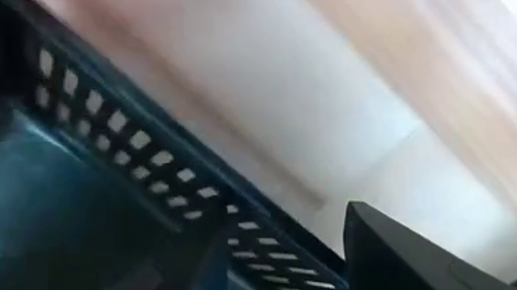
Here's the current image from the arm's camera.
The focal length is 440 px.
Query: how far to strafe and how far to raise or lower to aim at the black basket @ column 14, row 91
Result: left: 3.3 inches; up: 1.0 inches
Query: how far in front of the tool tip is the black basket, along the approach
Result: about 1.5 inches
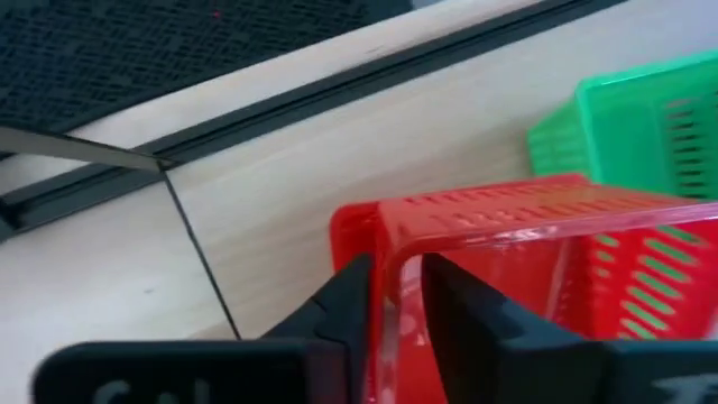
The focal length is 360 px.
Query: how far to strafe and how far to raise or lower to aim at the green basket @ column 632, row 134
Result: right: 6.1 inches; up: 0.8 inches
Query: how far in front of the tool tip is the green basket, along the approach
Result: about 5.0 inches
